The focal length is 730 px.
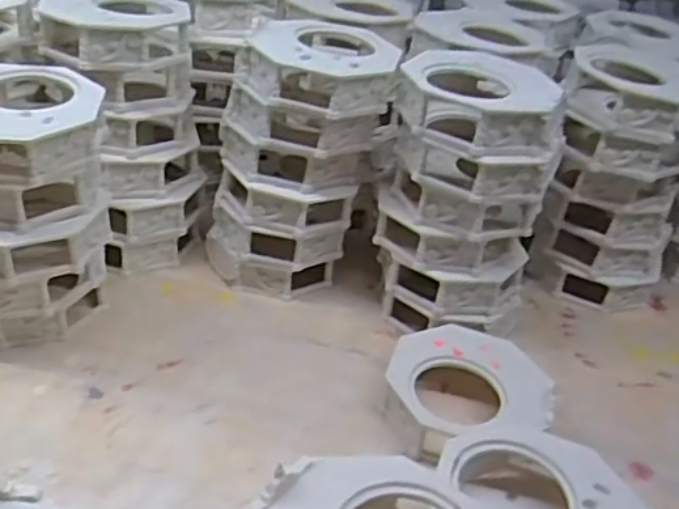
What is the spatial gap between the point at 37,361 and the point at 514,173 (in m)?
0.383

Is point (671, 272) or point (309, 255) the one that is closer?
point (309, 255)

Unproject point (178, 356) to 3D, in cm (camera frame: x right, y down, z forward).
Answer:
(-12.4, 7.9, 56.4)

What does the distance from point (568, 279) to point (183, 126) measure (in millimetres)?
388

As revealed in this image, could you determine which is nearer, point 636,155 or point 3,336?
point 3,336

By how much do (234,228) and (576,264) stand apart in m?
0.320

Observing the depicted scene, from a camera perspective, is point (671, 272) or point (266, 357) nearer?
point (266, 357)

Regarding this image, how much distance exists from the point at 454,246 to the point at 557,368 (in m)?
0.159

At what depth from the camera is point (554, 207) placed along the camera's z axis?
0.677 meters

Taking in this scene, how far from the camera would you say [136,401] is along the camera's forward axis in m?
0.523

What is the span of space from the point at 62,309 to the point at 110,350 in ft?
0.158

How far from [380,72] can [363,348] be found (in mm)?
224

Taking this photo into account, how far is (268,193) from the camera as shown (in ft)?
1.963

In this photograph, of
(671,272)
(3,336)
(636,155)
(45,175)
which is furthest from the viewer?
(671,272)

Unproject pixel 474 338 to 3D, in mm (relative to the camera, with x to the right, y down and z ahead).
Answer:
(108, 67, 594)

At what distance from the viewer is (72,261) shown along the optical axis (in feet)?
1.720

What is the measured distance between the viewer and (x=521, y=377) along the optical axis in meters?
0.554

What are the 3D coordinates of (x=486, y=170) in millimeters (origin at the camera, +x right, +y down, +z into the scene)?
(106, -61, 533)

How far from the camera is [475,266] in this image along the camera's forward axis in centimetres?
59.2

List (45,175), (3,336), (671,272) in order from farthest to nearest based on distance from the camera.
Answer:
(671,272) > (3,336) > (45,175)

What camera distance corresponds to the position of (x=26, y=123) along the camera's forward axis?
1.563 feet

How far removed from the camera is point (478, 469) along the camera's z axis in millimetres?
498

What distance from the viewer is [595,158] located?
616mm
